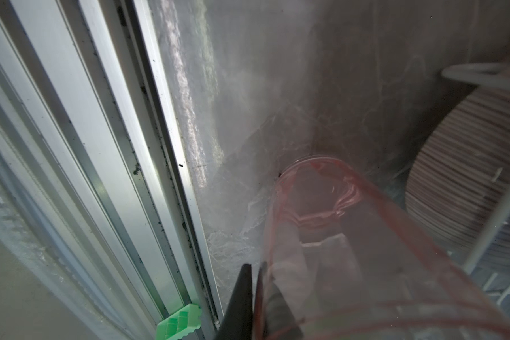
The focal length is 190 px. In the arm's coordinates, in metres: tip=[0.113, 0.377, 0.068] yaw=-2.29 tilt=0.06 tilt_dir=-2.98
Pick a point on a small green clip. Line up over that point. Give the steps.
Small green clip: at (179, 323)
Going straight down, the gripper lands at: (257, 198)
Gap right in the picture ~ -0.084 m
Gap up in the picture ~ -0.145 m
Picture right, in the arm's axes = (cos(yaw), sin(yaw)) = (cos(-2.29), sin(-2.29)) = (-0.659, -0.752)
Picture up, in the arm's axes = (-sin(yaw), cos(yaw)) = (0.752, -0.659)
Move = gap right * picture right + gap up * picture up = -0.084 * (-0.659, -0.752) + (-0.145) * (0.752, -0.659) = (-0.054, 0.159) m
New position = tip + move = (0.113, 0.377) + (-0.054, 0.159) = (0.059, 0.536) m
Distance to move = sqrt((-0.054)**2 + 0.159**2) = 0.168 m
Lined up already (within 0.02 m)? 0.168 >= 0.02, so no
